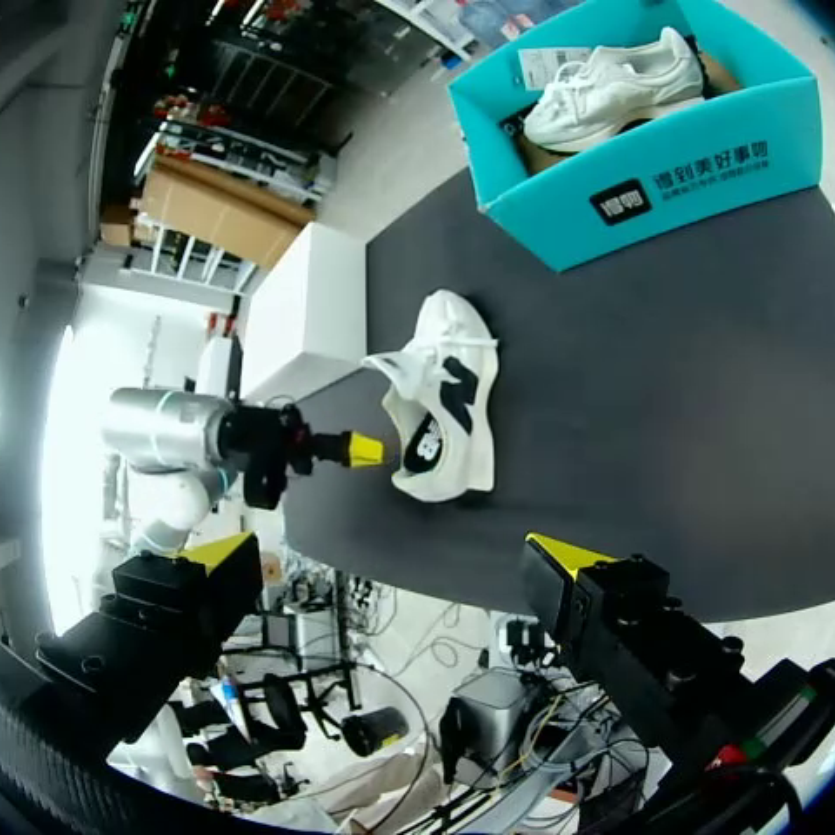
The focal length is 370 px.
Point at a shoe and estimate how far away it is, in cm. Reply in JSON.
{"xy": [444, 373], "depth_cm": 44.4}
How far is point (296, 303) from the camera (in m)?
0.671
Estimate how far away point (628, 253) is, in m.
0.329
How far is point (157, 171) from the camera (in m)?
2.259
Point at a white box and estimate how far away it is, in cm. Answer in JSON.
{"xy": [305, 331], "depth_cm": 62.8}
